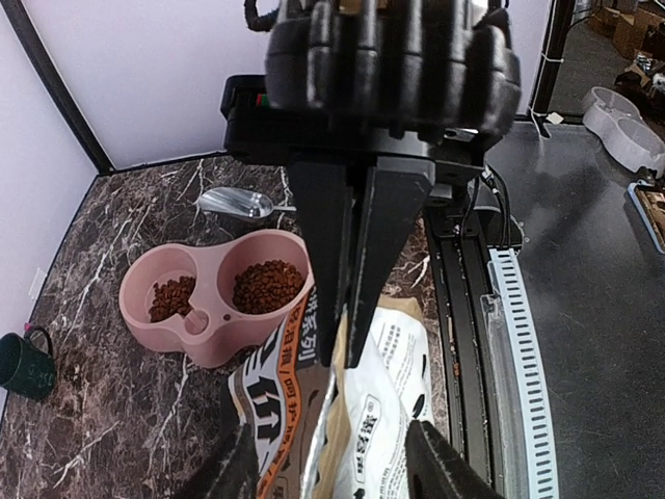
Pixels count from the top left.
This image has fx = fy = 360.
Input: Forward gap along the gripper's axis between gripper tips and the pet food? Measure in meters.
Output: 0.339 m.
Input: Forward gap along the gripper's axis between gripper tips and the pink plastic double bowl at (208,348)? Measure in meters.
Output: 0.262 m.
Input: Give the horizontal offset in the image from the fingertips to the pink plastic double bowl. Measure in meters.
Output: Left: 0.144 m.
Input: What left-right shift would put the TCP in line with the pet food? Measure in meters.
Output: Left: 0.076 m.
